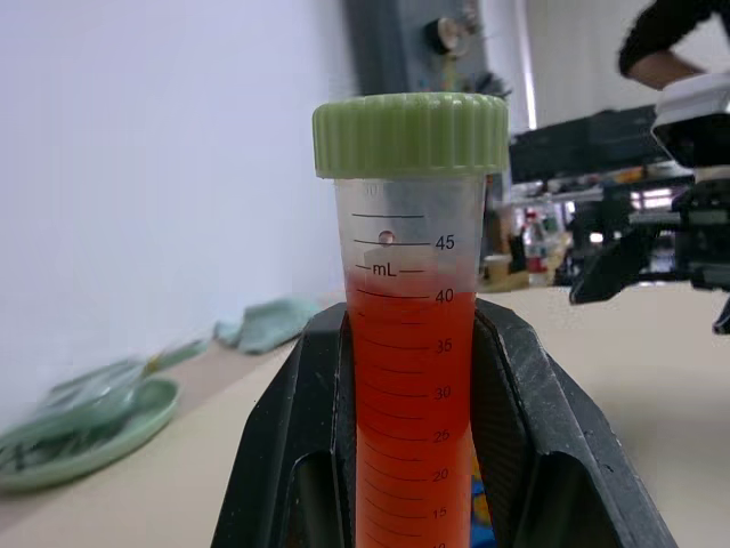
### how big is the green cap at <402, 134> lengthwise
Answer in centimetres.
3.1 centimetres.

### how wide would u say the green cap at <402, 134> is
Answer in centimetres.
1.2 centimetres.

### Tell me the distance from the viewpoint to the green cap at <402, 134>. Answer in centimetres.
6.5 centimetres.

